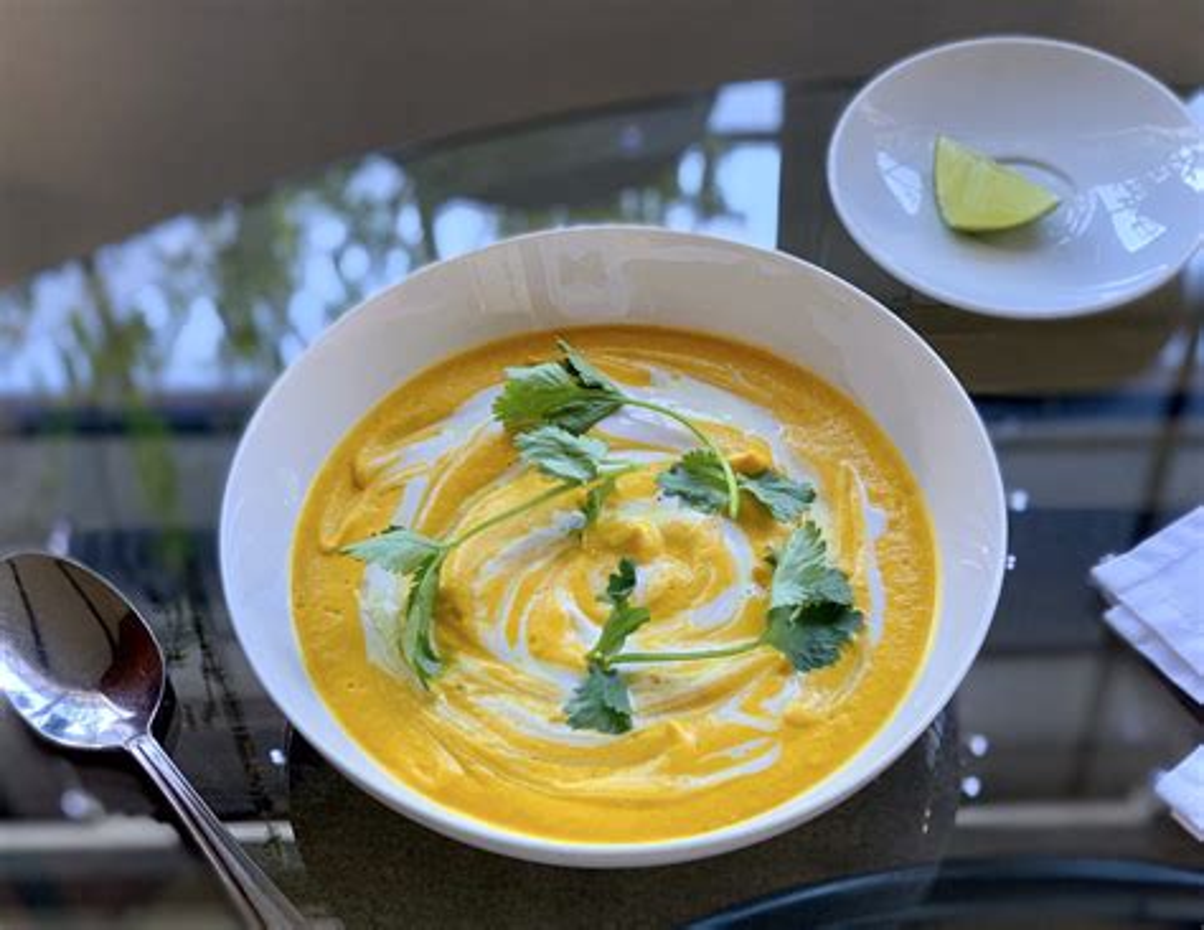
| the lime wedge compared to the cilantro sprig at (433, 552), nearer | The cilantro sprig. |
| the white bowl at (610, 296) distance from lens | 689 mm. |
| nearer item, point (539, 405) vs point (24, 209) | Point (539, 405). |
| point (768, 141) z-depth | 762 mm. |
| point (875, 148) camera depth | 749 mm. |
